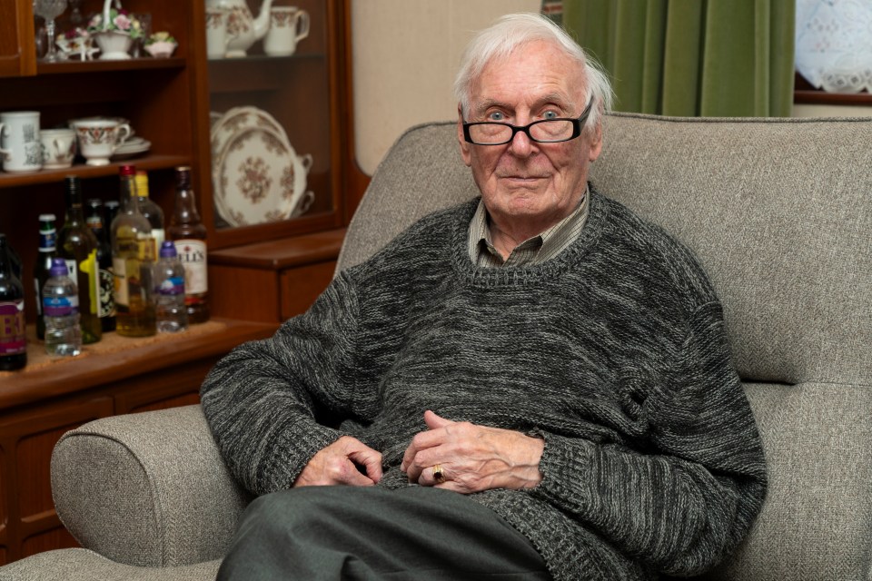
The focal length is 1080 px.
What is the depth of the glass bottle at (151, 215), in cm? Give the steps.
Endpoints: (135, 173), (163, 241)
Real size ≈ 16.9 cm
Apparent size = √((163 − 135)² + (241 − 173)²) = 74 px
Depth = focal length × real size / apparent size = 1080 × 16.9 / 74 = 246.6 cm
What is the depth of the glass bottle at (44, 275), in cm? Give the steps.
Endpoints: (49, 214), (38, 339)
Real size ≈ 26.3 cm
Apparent size = √((49 − 38)² + (339 − 214)²) = 125 px
Depth = focal length × real size / apparent size = 1080 × 26.3 / 125 = 227.2 cm
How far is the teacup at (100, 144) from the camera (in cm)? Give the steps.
Endpoints: (71, 128), (131, 128)
Real size ≈ 13.5 cm
Apparent size = 131 − 71 = 60 px
Depth = focal length × real size / apparent size = 1080 × 13.5 / 60 = 243.0 cm
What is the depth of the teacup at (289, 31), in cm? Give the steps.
Endpoints: (285, 6), (285, 56)
Real size ≈ 13.2 cm
Apparent size = 56 − 6 = 50 px
Depth = focal length × real size / apparent size = 1080 × 13.2 / 50 = 285.1 cm
